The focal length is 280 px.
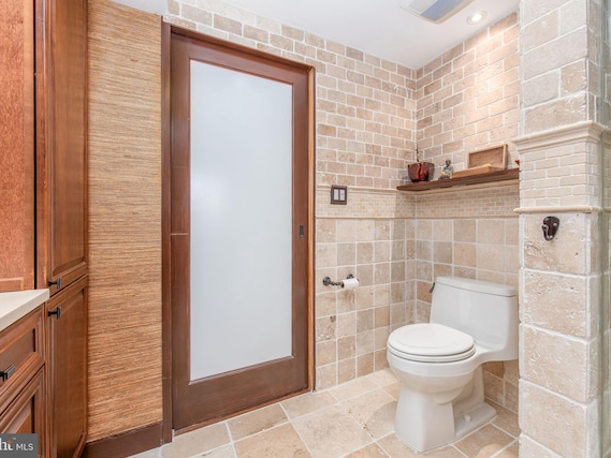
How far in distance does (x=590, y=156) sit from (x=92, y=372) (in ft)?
6.90

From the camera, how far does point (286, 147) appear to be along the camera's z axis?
1.86 meters

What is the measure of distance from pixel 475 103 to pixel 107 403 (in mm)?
2768

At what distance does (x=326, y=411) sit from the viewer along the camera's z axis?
173 centimetres

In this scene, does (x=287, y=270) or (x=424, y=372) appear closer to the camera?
(x=424, y=372)

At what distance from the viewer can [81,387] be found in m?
1.23

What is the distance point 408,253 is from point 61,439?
2205 millimetres

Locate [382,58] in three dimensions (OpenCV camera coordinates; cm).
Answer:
(59, -131, 216)

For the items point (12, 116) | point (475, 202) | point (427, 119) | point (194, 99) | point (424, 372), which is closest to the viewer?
point (12, 116)

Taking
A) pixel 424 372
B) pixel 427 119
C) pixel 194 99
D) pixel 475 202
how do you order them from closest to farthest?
pixel 424 372, pixel 194 99, pixel 475 202, pixel 427 119

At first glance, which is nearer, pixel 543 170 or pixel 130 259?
pixel 543 170

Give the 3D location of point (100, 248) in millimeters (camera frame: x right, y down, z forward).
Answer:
(-967, 91, 1333)

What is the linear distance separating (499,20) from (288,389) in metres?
2.73

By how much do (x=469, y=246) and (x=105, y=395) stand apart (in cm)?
227

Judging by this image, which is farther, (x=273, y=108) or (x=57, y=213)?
(x=273, y=108)

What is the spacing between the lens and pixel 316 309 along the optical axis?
1922 millimetres

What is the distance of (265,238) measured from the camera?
1.81m

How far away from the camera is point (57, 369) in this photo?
980 millimetres

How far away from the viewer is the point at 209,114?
1.65m

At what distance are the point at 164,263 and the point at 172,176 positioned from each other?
0.47 metres

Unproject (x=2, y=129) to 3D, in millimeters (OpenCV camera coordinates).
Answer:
(-879, -290, 822)

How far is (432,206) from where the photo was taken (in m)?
2.20

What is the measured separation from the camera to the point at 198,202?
162 centimetres
